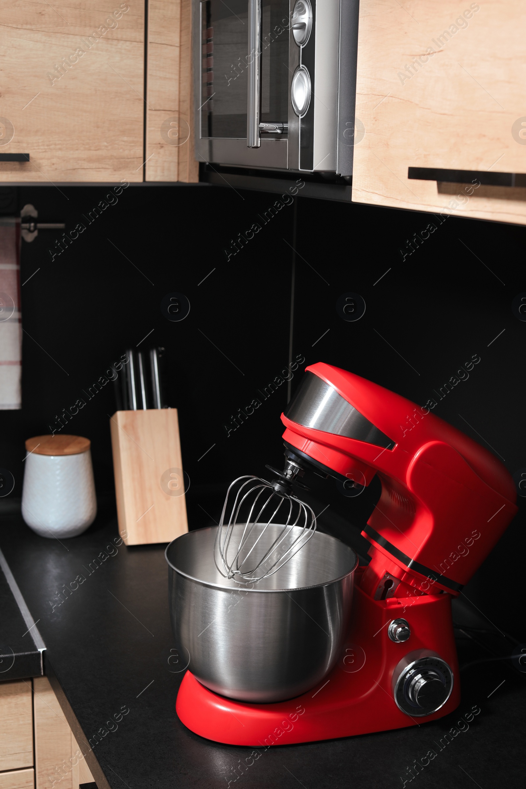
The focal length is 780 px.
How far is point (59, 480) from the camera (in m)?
1.525
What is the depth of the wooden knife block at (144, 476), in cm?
156.6
